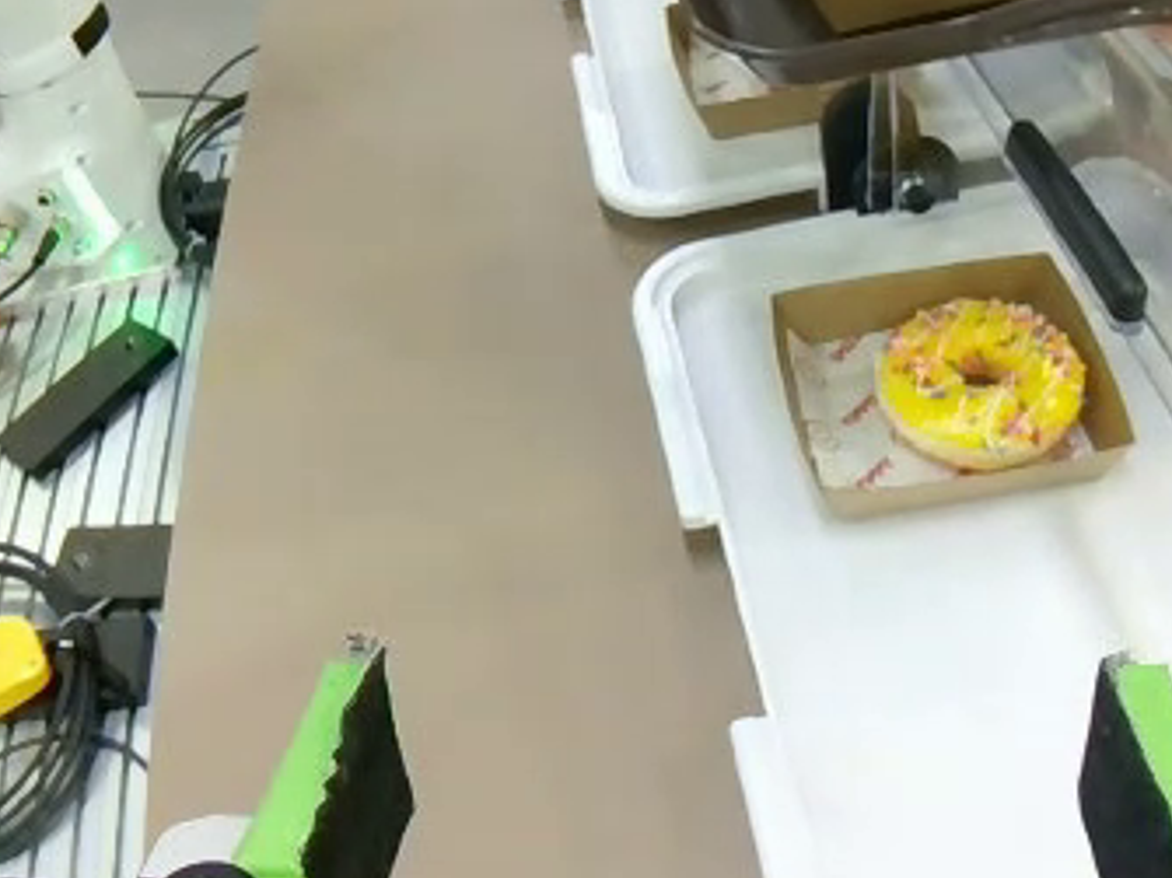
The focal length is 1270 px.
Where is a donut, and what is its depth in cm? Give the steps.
Pixel: (977, 379)
Opposite edges: (879, 386), (1082, 386)
Apparent span = 1082 - 879 = 203 px
True span ≈ 9.2 cm
Depth = focal length · true span / apparent span = 1270 · 9.2 / 203 = 57.6 cm
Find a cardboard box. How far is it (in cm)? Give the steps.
Pixel: (855, 309)
Opposite edges: (793, 410), (1107, 357)
Apparent span = √((1107 - 793)² + (410 - 357)²) = 318 px
True span ≈ 14.9 cm
Depth = focal length · true span / apparent span = 1270 · 14.9 / 318 = 59.5 cm
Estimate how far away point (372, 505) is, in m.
0.601
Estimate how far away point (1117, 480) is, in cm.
54.1
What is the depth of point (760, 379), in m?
0.614
